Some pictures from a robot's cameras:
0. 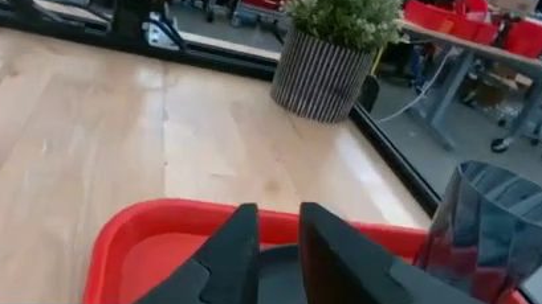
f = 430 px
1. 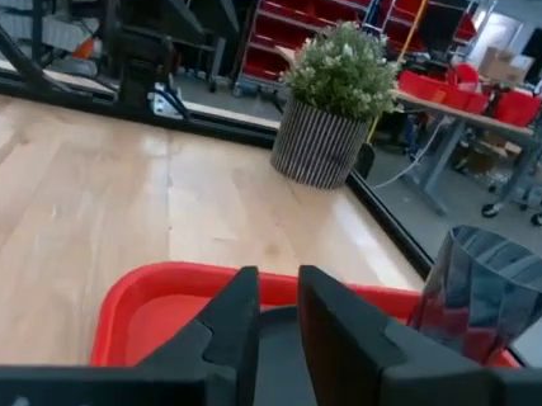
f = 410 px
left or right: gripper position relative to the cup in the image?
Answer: left
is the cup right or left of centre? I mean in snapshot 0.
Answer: right
